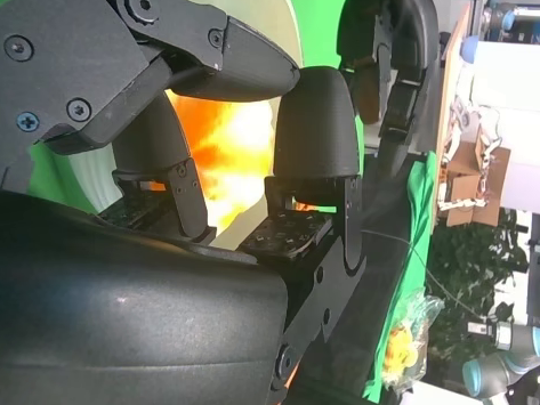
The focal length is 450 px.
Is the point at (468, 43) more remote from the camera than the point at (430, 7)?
Yes
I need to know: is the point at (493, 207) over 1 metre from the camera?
Yes
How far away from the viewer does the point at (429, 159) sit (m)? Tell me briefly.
Roughly 1.37 metres from the viewpoint.
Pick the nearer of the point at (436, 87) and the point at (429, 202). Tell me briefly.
The point at (429, 202) is closest.
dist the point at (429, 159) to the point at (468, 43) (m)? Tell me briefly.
Close to 0.99 metres.
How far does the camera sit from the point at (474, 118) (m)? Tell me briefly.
The depth is 2.16 metres.
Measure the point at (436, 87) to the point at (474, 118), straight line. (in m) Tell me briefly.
Somewhere around 0.27 metres.
